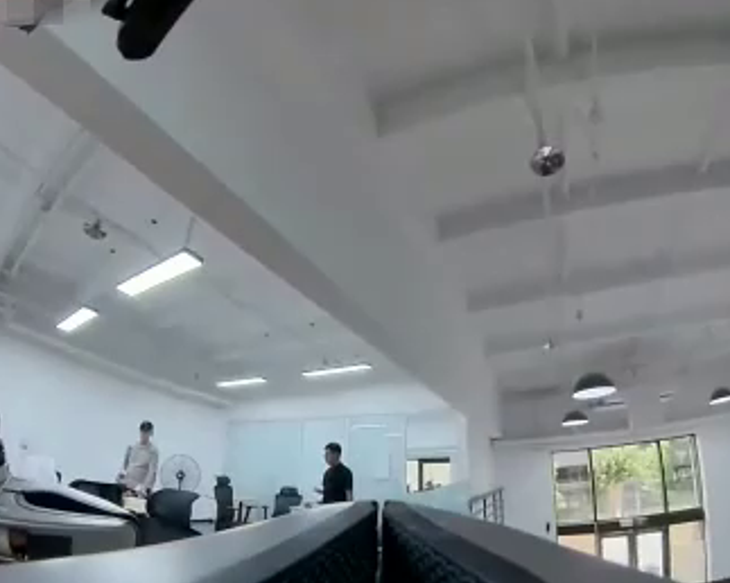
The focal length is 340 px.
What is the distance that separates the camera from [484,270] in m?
4.070

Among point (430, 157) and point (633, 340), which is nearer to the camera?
point (430, 157)

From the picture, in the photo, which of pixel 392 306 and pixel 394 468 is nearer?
pixel 392 306

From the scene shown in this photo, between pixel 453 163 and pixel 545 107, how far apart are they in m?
0.900

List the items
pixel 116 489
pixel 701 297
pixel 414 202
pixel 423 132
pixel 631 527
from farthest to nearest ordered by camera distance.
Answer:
pixel 631 527 > pixel 701 297 > pixel 414 202 > pixel 423 132 > pixel 116 489

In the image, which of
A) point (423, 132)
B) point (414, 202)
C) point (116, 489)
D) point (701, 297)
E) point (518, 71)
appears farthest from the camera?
point (701, 297)

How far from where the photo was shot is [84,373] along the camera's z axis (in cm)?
488.2

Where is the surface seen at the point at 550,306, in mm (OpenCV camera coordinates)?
(2580, 154, 4396)

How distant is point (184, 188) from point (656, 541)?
871.7 centimetres

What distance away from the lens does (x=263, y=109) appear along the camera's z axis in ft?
4.543

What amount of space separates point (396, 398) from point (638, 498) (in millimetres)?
5307

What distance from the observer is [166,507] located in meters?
1.294

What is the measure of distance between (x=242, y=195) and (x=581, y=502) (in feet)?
24.542

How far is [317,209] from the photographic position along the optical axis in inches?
65.47

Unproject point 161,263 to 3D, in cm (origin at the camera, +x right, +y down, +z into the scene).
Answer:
(-170.8, -27.2, 269.8)

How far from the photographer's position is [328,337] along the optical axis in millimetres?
5858

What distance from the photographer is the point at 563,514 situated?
5118 mm

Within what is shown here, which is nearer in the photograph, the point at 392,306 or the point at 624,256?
the point at 392,306

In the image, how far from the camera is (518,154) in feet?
8.900

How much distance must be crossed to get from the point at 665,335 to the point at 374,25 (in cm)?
610.5

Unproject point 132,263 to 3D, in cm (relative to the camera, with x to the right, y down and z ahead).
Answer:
(-307.2, -44.4, 412.7)

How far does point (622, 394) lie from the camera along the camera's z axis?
508.1cm

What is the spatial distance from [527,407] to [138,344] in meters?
7.622
